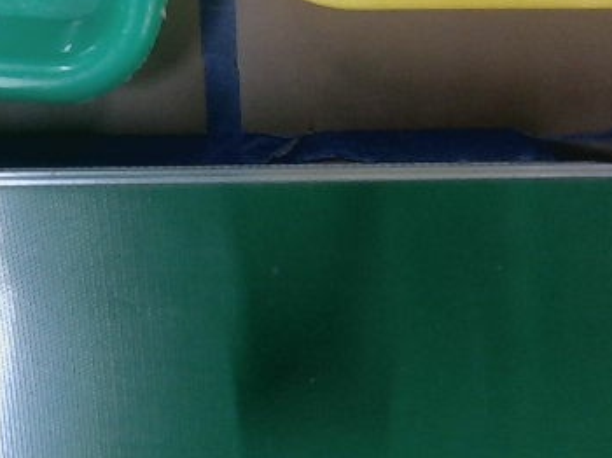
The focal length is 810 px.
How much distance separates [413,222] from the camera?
167mm

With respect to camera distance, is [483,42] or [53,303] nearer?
[53,303]

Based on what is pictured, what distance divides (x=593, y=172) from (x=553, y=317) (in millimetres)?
31

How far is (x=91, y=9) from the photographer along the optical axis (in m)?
0.22

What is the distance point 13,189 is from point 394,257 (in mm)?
80

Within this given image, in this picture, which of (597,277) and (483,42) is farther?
(483,42)

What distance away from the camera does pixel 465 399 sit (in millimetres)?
175

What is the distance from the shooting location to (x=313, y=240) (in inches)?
6.64

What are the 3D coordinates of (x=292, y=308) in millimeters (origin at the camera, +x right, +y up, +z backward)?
(-3, -17, -172)

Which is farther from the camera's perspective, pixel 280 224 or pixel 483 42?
pixel 483 42

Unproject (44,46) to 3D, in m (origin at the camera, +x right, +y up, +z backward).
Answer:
(-0.068, 0.048, -0.211)

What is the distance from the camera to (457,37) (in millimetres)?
228

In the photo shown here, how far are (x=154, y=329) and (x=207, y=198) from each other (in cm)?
3.1

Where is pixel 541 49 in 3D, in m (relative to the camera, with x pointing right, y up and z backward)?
(0.065, 0.049, -0.228)

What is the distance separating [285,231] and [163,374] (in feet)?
0.14

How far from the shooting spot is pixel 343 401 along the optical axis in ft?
0.57

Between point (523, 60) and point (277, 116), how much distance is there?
7.0cm

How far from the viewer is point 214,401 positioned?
0.18 m

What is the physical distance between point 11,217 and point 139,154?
6.9cm

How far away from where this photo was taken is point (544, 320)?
17.1cm

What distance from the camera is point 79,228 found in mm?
169
